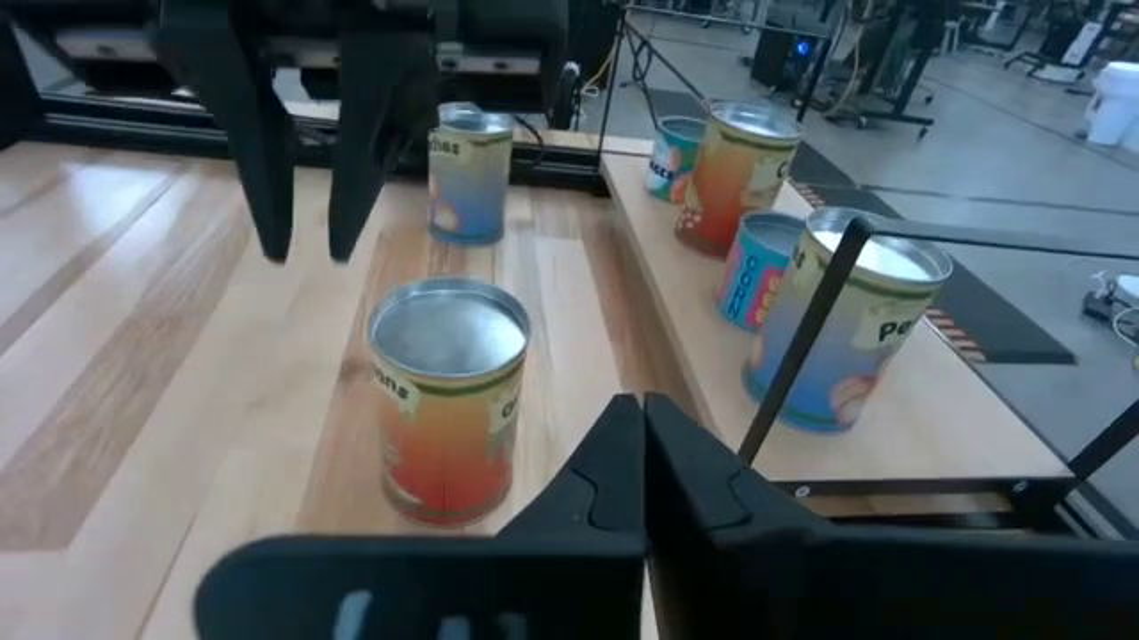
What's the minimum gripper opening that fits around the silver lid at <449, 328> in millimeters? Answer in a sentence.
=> I'd put it at 65 mm.
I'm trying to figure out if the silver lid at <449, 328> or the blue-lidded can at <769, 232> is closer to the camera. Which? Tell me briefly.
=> Going with the silver lid.
